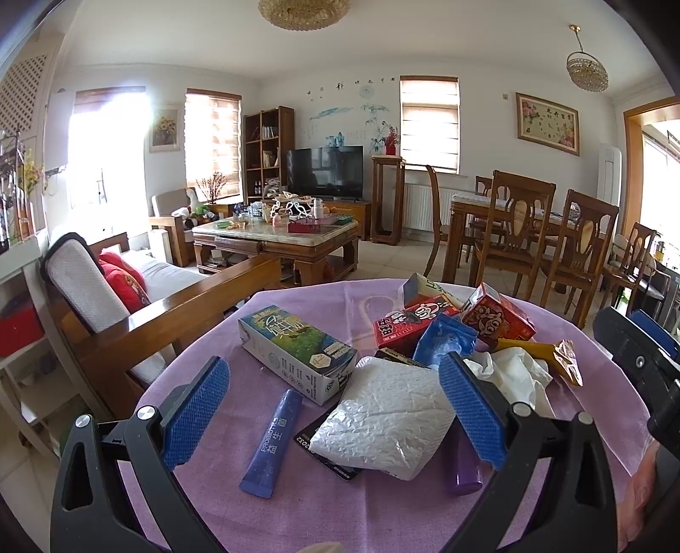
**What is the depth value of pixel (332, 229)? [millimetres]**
2117 millimetres

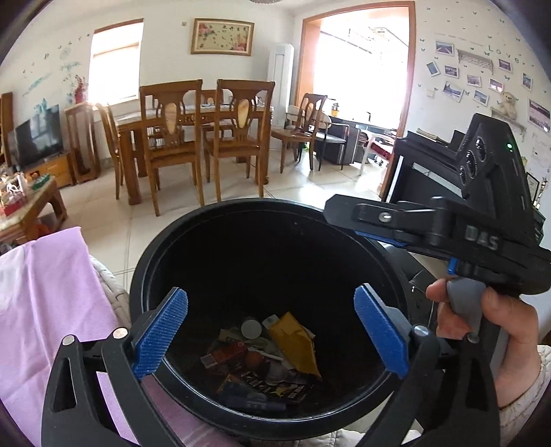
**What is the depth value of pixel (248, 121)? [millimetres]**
1600 millimetres

